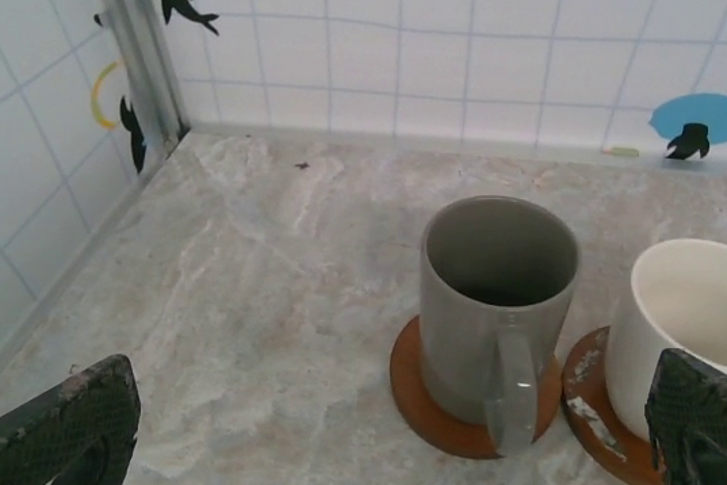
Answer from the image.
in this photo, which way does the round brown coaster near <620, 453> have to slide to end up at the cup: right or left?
left
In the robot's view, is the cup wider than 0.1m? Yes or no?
no
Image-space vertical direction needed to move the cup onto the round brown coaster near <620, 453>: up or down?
down
